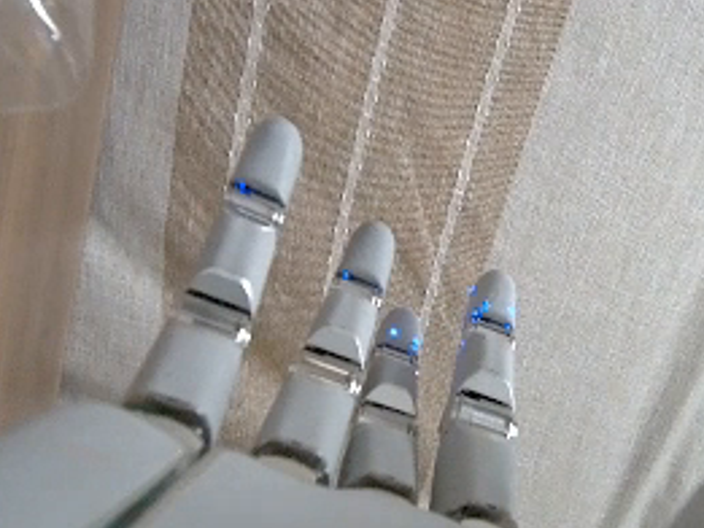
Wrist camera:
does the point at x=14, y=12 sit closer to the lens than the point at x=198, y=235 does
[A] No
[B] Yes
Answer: [B]
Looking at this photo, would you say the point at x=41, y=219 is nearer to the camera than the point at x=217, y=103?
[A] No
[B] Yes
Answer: [B]
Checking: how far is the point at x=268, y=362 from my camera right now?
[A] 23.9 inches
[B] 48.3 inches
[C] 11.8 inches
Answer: [A]
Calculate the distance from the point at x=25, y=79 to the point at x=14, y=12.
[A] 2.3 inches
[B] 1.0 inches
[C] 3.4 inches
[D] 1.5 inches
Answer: [D]
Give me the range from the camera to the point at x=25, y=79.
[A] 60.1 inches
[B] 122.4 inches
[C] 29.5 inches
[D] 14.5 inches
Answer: [D]
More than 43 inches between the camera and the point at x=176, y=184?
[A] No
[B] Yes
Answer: [A]
